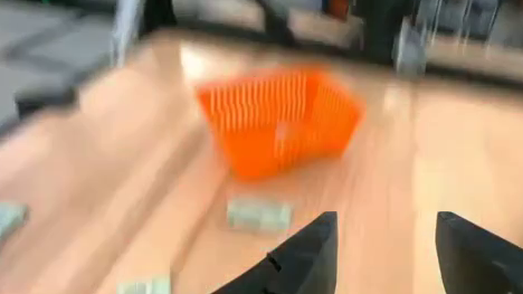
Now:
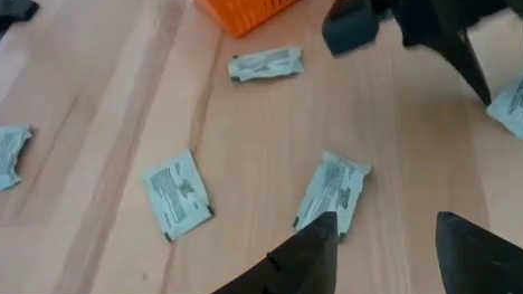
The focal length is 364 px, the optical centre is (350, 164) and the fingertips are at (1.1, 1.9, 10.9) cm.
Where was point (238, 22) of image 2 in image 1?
[247, 168]
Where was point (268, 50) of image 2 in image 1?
[265, 199]
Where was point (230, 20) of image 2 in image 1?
[241, 164]
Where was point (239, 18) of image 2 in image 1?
[250, 164]
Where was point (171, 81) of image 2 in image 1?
[172, 203]
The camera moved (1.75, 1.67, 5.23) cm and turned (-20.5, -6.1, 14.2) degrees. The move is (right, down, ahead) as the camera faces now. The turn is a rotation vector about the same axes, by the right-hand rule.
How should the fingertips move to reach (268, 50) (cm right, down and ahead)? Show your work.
Same point in image 1: (265, 199)
Lens distortion: small
Corrected for the turn = (265, 199) rotated by (20.5, 6.1, -14.2) degrees = (299, 84)
Disparity in y = 84 - 50 = 34 px
Pixels from centre = 84 - 164 = -80 px
Depth = (focal length * move down - pixels from centre * move ahead) / disparity = (364 * 1.67 - (-80) * 5.23) / 34 = (607.88 - (-418.4)) / 34 = 1026.28 / 34 = 30.2 cm
Right of the camera = (x - centre x) * depth / focal length = (268 - 350) * 30.2 / 364 = -6.8 cm
Down from the camera = (y - centre y) * depth / focal length = (50 - 164) * 30.2 / 364 = -9.5 cm
From the fingertips = (right, down, depth) - fingertips = (-6.8, -9.5, 30.2) - (1.1, 1.9, 10.9) = (-7.9, -11.4, 19.3) cm
Between the fingers? no
